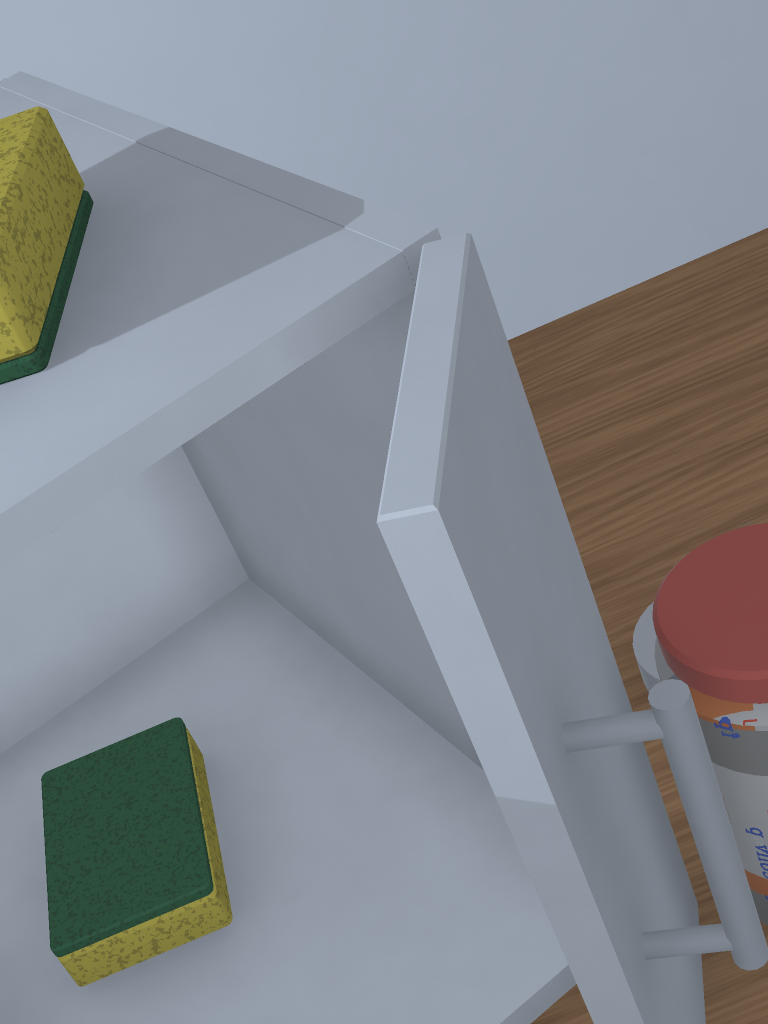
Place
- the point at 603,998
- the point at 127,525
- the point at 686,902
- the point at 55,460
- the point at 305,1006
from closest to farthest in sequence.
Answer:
1. the point at 55,460
2. the point at 603,998
3. the point at 686,902
4. the point at 305,1006
5. the point at 127,525

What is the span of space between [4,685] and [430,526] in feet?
1.627

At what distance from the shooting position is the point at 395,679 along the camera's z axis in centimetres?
70.5

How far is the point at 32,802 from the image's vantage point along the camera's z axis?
75.4cm

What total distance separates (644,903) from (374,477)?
17.7cm

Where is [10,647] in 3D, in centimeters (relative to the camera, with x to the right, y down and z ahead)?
(-18.6, 6.8, 77.2)

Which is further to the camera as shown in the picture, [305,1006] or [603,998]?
[305,1006]

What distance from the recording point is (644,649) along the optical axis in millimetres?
687

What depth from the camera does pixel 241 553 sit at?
816 millimetres

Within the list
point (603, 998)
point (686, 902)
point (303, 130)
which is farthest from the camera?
point (303, 130)

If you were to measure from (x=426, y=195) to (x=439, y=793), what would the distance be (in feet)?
1.729

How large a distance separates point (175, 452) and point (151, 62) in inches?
12.74

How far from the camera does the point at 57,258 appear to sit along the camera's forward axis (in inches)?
18.62

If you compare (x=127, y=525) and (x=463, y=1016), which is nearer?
(x=463, y=1016)

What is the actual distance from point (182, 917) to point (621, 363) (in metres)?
0.426

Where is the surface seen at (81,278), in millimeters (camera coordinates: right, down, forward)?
(-94, -73, 481)

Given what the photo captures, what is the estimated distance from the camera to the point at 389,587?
0.626m

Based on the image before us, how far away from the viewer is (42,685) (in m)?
0.790

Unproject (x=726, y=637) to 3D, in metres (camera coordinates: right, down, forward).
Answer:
(0.112, 0.041, 0.504)

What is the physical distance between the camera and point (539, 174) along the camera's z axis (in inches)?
42.65

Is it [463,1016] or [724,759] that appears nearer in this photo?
[724,759]

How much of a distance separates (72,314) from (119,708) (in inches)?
14.32

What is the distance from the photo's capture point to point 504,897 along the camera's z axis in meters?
0.615
